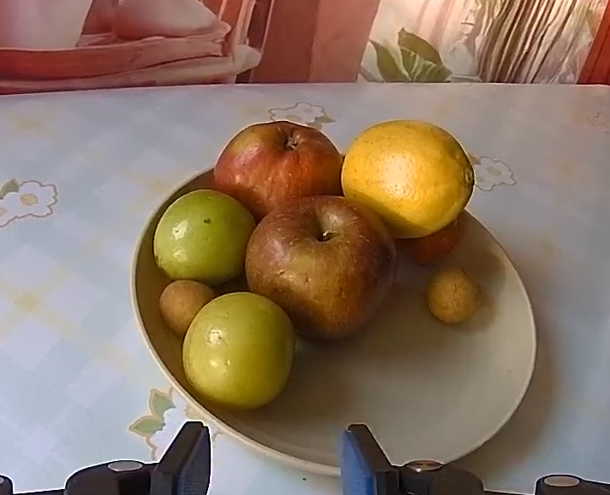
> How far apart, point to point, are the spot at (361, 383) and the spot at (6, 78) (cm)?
Around 41 centimeters
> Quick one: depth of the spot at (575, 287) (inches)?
Around 15 inches
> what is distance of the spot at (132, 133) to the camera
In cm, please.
Around 39 centimeters
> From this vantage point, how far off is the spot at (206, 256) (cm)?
Around 28 centimeters
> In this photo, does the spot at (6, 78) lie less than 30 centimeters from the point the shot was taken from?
Nope
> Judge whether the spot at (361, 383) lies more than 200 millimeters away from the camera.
Yep
